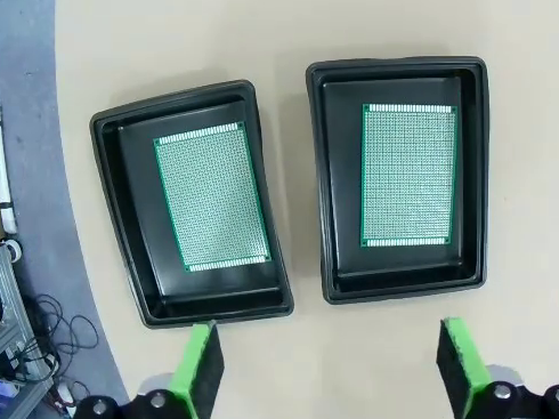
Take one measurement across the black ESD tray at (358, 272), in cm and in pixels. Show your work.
Real size ≈ 13.3 cm
Edge pixels: (319, 183), (486, 170)
Apparent size = √((486 - 319)² + (183 - 170)²) = 168 px
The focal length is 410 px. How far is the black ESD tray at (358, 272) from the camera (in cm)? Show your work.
Distance = focal length × real size / apparent size = 410 × 13.3 / 168 = 32.5 cm
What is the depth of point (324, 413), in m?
0.394
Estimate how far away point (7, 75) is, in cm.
107.9
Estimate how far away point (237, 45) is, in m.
0.307
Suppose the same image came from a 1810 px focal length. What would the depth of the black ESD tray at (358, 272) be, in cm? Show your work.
Distance = focal length × real size / apparent size = 1810 × 13.3 / 168 = 143.3 cm
